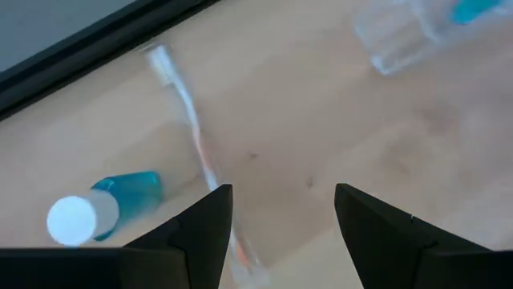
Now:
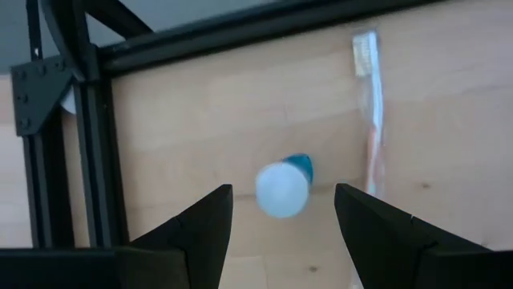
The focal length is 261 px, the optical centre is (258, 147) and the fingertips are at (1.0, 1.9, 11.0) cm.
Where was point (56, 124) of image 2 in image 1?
out of view
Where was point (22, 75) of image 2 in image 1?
out of view
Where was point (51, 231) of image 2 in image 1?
out of view
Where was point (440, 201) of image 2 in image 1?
[267, 162]
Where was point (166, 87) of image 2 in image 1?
out of view
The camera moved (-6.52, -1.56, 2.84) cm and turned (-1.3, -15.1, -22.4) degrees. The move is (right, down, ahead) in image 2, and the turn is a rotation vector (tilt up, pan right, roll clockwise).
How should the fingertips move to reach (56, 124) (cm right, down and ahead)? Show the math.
Same point in image 1: out of view, so can't triangulate
Depth ≈ 20.8 cm
Right of the camera ≈ -16.4 cm
Down from the camera ≈ -1.9 cm
From the fingertips = (right, down, depth) - fingertips = (-16.4, -1.9, 20.8) - (1.0, 1.9, 11.0) = (-17.4, -3.8, 9.8) cm
Between the fingers? no
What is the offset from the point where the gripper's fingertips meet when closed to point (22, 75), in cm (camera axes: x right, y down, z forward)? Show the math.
Same point in image 1: out of view, so can't triangulate
Depth ≈ 20.1 cm
Right of the camera ≈ -18.5 cm
Down from the camera ≈ -5.6 cm
From the fingertips = (right, down, depth) - fingertips = (-18.5, -5.6, 20.1) - (1.0, 1.9, 11.0) = (-19.5, -7.5, 9.1) cm
Between the fingers? no
